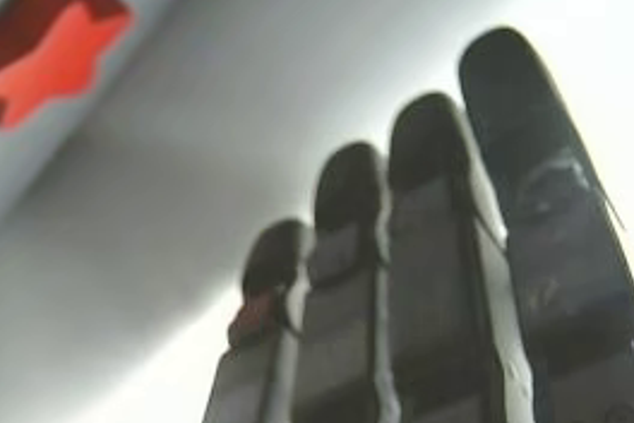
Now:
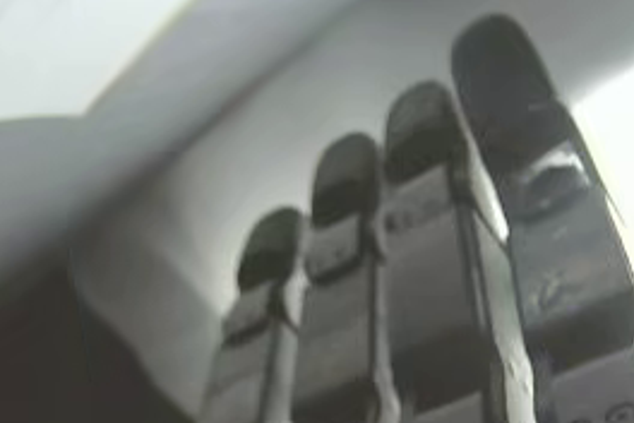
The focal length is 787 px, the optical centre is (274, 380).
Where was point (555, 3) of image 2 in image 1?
[162, 229]
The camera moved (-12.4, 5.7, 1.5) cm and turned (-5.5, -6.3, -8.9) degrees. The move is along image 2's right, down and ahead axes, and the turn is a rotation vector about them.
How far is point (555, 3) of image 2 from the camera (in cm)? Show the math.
In image 1: (162, 229)
Lens distortion: small
Without the rotation = (162, 229) rotated by (5.5, 6.3, 8.9) degrees = (278, 142)
Disparity in x = 278 - 555 = -277 px
Pixels from centre = 278 - 274 = 4 px
Depth = (focal length · move right - pixels from centre · move ahead) / disparity = (787 · (-12.4) - 4 · 1.5) / (-277) = (-9758.8 - 6) / (-277) = -9764.8 / (-277) = 35.3 cm
